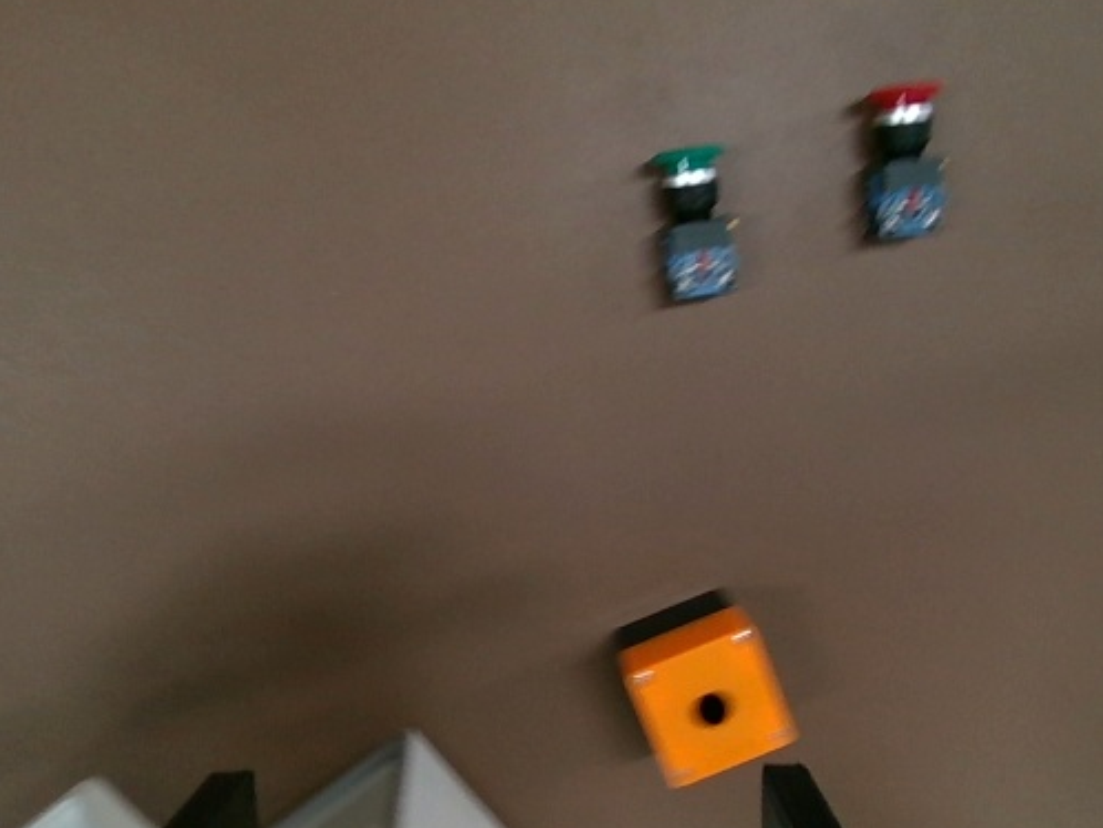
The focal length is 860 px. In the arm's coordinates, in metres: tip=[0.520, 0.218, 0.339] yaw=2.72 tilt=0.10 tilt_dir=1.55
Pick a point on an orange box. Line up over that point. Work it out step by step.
Orange box: at (703, 687)
Going straight down, the gripper lands at: (519, 449)
Error right in the image ≈ 0.099 m
Error up in the image ≈ -0.125 m
Image right, in the arm's axes = (cos(yaw), sin(yaw)) = (cos(2.72), sin(2.72)) = (-0.912, 0.409)
Image up, in the arm's axes = (-sin(yaw), cos(yaw)) = (-0.409, -0.912)
Move = error right × image right + error up × image up = 0.099 × (-0.912, 0.409) + (-0.125) × (-0.409, -0.912) = (-0.039, 0.154) m
Goal = tip + move = (0.520, 0.218) + (-0.039, 0.154) = (0.481, 0.372) m
Distance to move = √((-0.039)² + 0.154²) = 0.159 m
Already lined up (within 0.02 m)? 0.159 ≥ 0.02, so no
